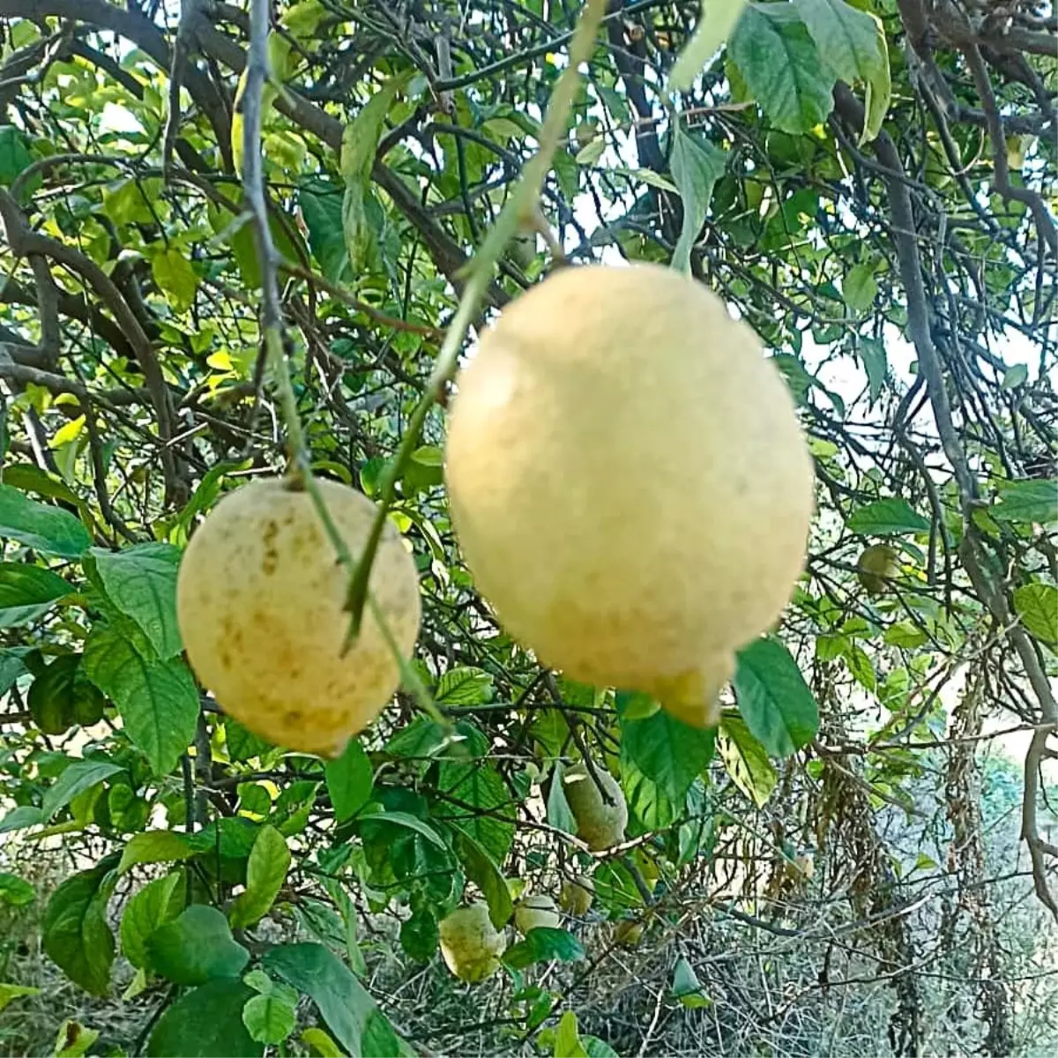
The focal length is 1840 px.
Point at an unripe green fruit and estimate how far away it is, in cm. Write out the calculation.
Pixel: (594, 808)
Edges: (577, 763), (612, 845)
Apparent size = sqrt((612 - 577)**2 + (845 - 763)**2) = 89 px
Physical size ~ 6.8 cm
Depth = focal length * physical size / apparent size = 1840 * 6.8 / 89 = 140.6 cm
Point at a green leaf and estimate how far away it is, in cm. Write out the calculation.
Pixel: (145, 696)
Edges: (94, 628), (185, 750)
Apparent size = sqrt((185 - 94)**2 + (750 - 628)**2) = 152 px
Physical size ~ 7.9 cm
Depth = focal length * physical size / apparent size = 1840 * 7.9 / 152 = 95.6 cm
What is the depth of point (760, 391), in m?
0.580
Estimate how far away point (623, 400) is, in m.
0.566
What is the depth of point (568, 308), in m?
0.588
